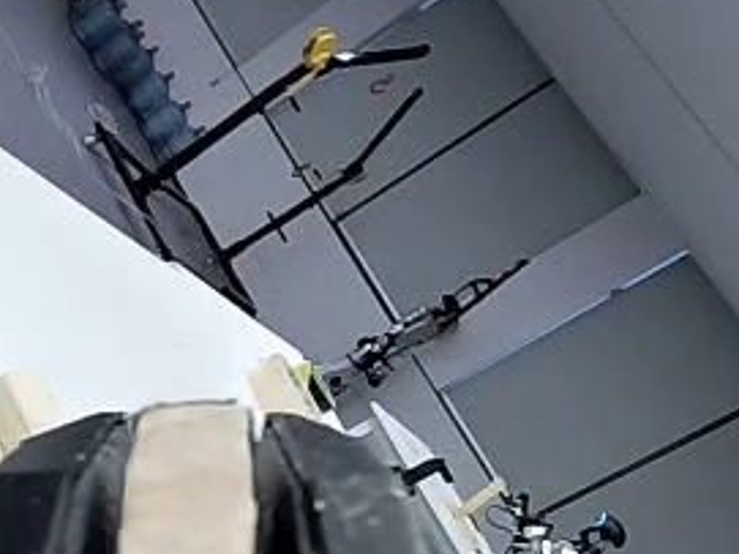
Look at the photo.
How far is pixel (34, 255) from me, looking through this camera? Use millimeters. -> 544 millimetres.
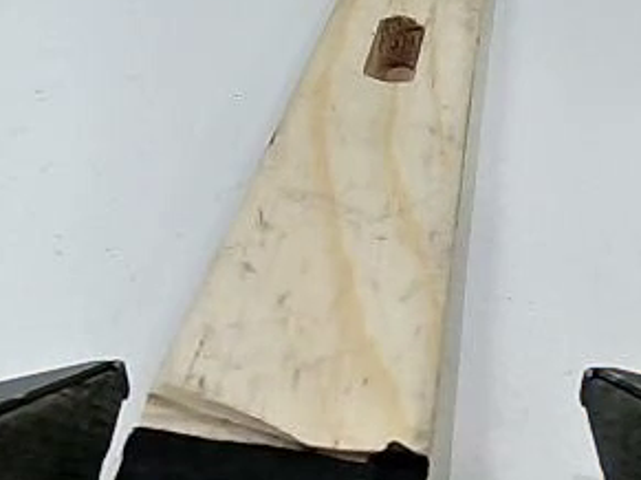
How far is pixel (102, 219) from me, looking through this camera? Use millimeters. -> 147 millimetres.
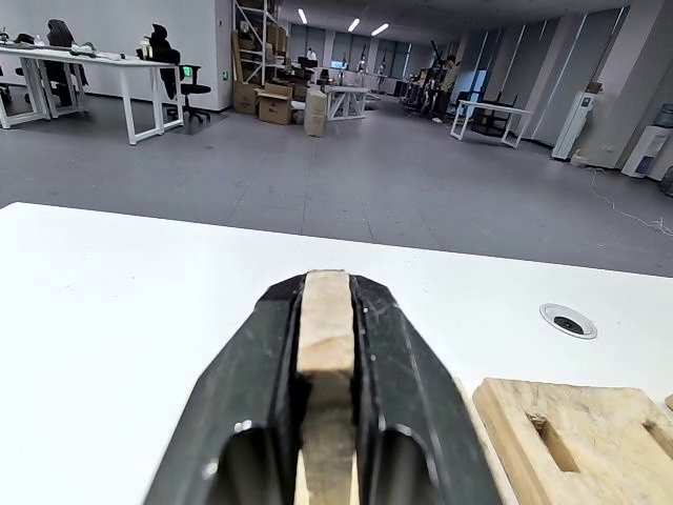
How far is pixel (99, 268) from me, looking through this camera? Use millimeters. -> 335 millimetres.
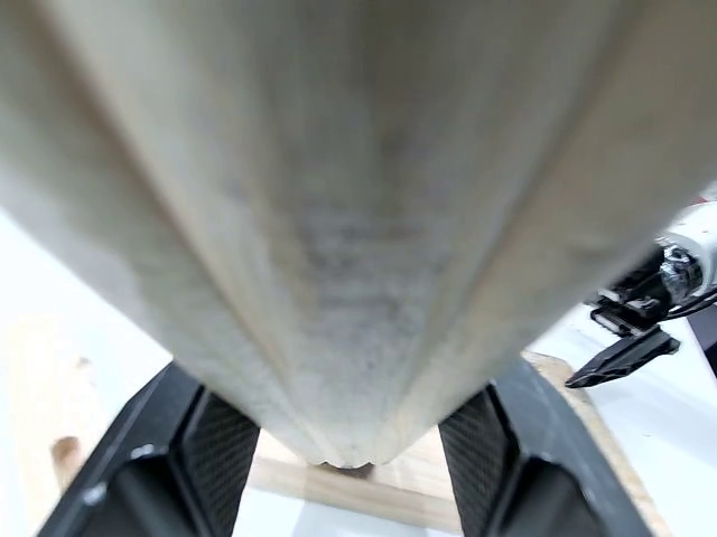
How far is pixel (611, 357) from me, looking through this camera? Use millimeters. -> 277 millimetres.
